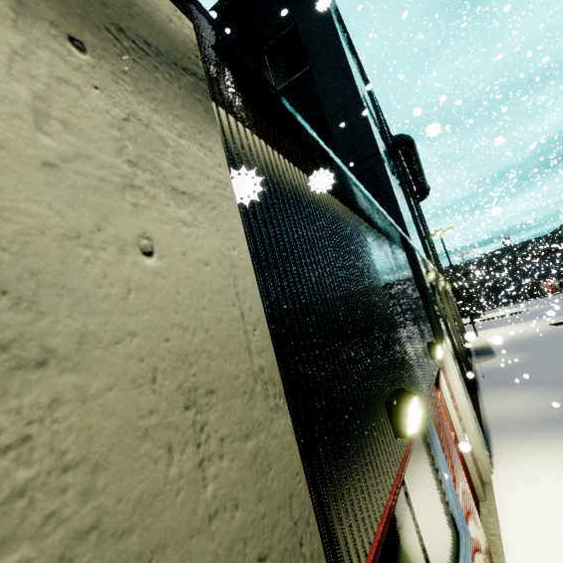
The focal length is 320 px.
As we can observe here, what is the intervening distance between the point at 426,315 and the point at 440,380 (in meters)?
1.47

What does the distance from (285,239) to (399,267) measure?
4.47 metres

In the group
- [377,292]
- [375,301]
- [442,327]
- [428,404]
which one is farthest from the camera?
[442,327]

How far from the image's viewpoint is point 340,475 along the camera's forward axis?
62.3 inches

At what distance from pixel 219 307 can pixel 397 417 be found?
2.19 m

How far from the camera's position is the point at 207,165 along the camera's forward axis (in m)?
1.03

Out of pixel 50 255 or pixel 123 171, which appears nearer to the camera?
pixel 50 255

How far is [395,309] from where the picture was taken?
13.9ft

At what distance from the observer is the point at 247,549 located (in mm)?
685

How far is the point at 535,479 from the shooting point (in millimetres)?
6062

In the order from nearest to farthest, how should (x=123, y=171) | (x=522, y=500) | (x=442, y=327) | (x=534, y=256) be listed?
(x=123, y=171)
(x=522, y=500)
(x=442, y=327)
(x=534, y=256)

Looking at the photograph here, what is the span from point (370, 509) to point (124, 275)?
1.86 meters

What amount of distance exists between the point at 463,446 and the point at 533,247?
79.0 metres

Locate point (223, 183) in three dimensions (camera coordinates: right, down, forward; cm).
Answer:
(-20, -33, 108)

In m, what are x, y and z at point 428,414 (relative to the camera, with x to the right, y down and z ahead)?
(1.84, 1.66, 4.05)

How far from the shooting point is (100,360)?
21.3 inches

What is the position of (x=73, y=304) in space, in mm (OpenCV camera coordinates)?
(-356, 39, 531)

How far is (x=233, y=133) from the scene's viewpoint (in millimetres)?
1767

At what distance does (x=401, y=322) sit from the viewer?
170 inches

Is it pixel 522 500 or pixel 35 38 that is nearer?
pixel 35 38

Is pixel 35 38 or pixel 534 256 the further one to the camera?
pixel 534 256

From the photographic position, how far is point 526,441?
760 cm

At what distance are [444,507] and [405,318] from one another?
2.28 metres
